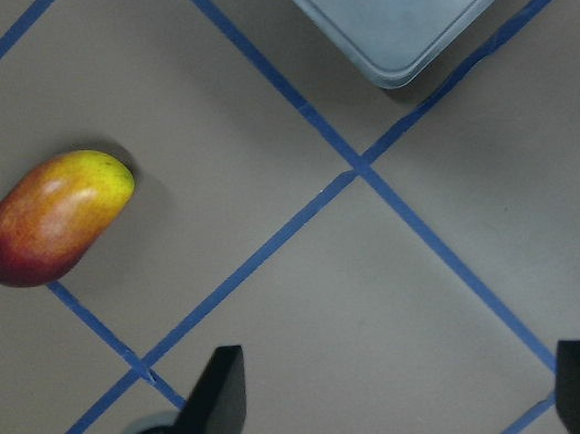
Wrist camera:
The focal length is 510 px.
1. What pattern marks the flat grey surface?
Crossing blue lines
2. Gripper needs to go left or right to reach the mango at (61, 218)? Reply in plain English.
I'm going with left.
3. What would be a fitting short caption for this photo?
Mango and grey container
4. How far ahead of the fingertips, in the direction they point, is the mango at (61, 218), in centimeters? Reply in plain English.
Approx. 17.3 cm.
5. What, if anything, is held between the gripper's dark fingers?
Nothing is held between the fingers, which are spread apart.
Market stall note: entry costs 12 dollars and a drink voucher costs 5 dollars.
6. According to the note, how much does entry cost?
Entry costs 12 dollars.
